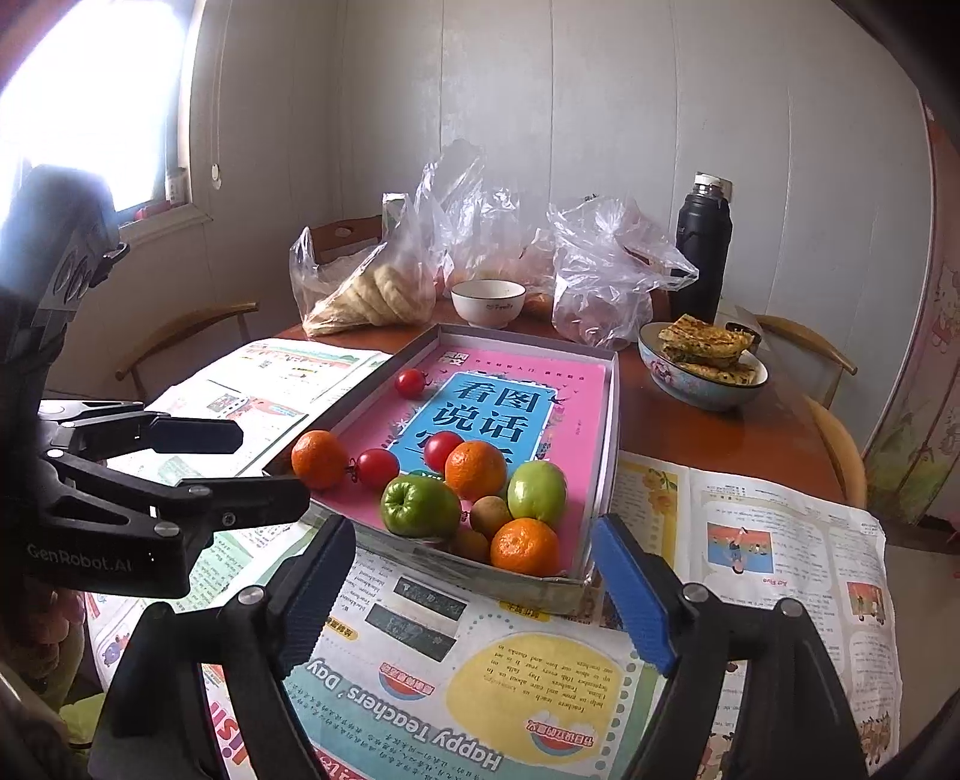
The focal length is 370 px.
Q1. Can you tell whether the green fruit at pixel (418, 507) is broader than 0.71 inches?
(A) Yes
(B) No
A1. (A)

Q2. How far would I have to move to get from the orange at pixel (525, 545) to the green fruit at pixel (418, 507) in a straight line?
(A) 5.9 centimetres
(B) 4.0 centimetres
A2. (A)

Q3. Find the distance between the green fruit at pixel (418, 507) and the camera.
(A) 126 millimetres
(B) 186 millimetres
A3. (B)

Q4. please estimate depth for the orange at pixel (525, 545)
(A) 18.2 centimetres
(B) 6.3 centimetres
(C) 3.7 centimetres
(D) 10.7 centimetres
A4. (A)

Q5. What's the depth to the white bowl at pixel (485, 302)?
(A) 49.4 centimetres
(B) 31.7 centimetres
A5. (A)

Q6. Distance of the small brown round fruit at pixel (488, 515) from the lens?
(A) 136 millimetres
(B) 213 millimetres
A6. (B)

